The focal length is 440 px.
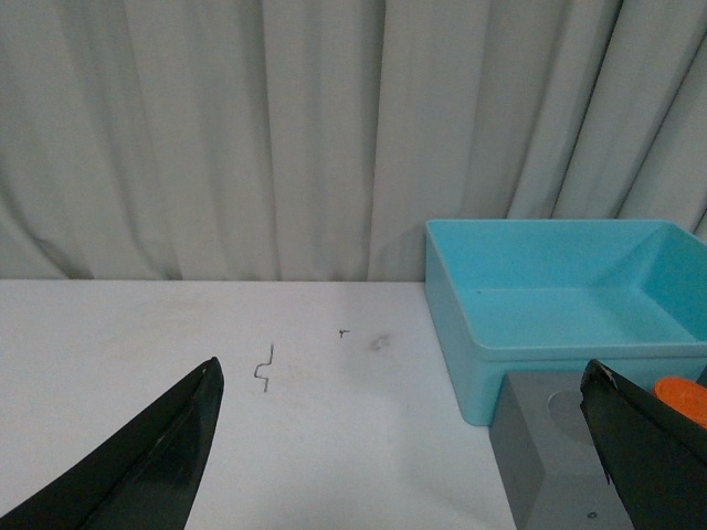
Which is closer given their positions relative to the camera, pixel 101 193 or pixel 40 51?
pixel 40 51

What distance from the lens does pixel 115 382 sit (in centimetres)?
44.3

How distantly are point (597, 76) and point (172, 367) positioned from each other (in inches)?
21.30

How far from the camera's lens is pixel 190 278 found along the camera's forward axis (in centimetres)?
59.8

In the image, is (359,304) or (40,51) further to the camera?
(359,304)

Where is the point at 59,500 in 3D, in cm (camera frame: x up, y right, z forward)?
(-3.2, -4.1, 6.1)

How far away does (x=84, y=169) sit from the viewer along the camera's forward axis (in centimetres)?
48.8

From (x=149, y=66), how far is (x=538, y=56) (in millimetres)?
389

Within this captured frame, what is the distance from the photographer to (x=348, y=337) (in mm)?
505

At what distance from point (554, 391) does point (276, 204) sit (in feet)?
1.16

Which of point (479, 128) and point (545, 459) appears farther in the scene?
point (479, 128)

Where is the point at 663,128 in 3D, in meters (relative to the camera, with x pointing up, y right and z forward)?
(0.161, 0.348, 0.491)

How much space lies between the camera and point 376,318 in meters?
0.54

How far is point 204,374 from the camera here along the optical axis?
0.09 metres

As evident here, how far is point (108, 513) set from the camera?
6.2 cm

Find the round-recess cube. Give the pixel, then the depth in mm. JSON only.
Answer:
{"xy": [552, 457], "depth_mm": 281}

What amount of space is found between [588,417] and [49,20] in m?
0.53

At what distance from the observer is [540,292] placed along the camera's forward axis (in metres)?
0.58
